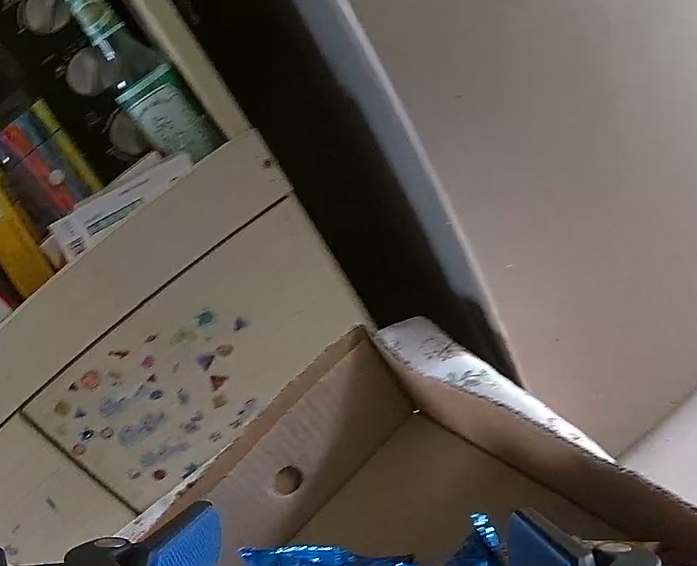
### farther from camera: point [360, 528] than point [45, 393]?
no

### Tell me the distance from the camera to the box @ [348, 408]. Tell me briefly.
The box @ [348, 408] sits about 0.354 m away.

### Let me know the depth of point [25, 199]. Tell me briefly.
I'd estimate 0.418 m.

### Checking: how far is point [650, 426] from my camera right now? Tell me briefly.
Close to 0.574 m.

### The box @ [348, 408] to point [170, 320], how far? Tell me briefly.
~0.160 m

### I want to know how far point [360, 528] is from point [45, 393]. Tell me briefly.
They're about 0.257 m apart.

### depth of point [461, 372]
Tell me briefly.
It's roughly 0.416 m from the lens.

